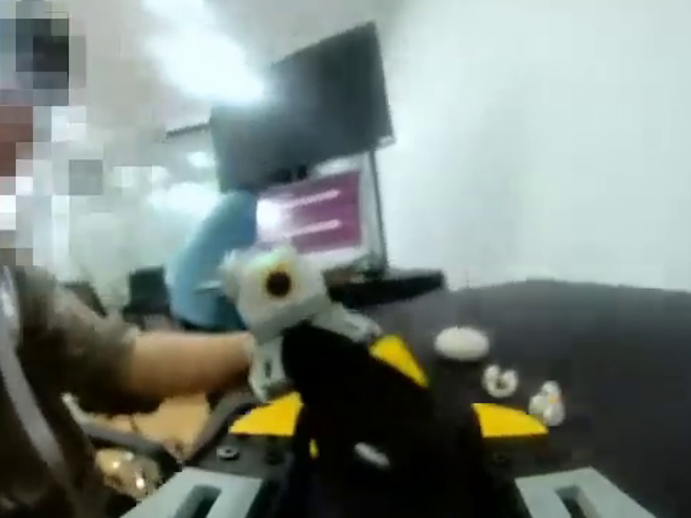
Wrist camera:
Q: Estimate depth: pixel (472, 386). Report lengths in centimeters.
A: 22.4 centimeters
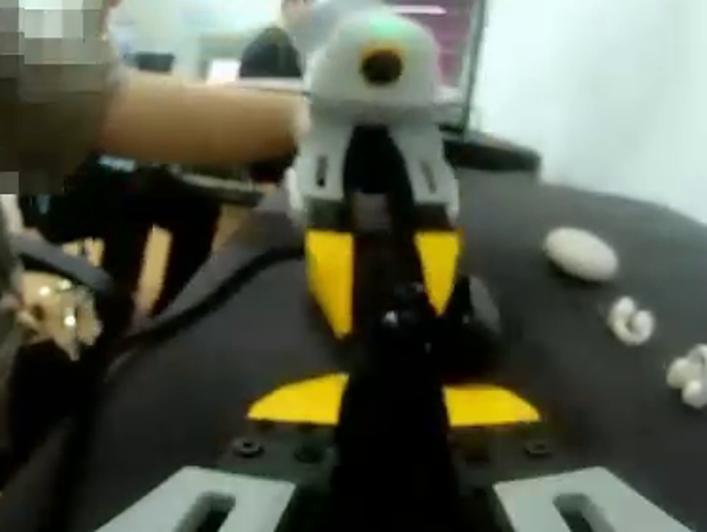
Q: Estimate depth: pixel (181, 414). Report lengths in centimeters.
A: 12.1 centimeters
